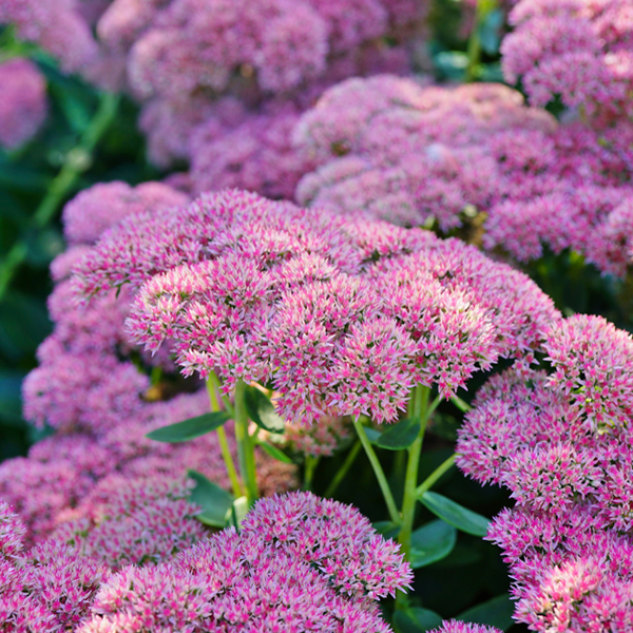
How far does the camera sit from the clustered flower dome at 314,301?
11.4 inches
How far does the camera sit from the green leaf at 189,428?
13.1 inches
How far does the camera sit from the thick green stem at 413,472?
12.6 inches
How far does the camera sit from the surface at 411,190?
15.5 inches
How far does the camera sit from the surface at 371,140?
17.2 inches
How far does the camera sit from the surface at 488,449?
11.7 inches
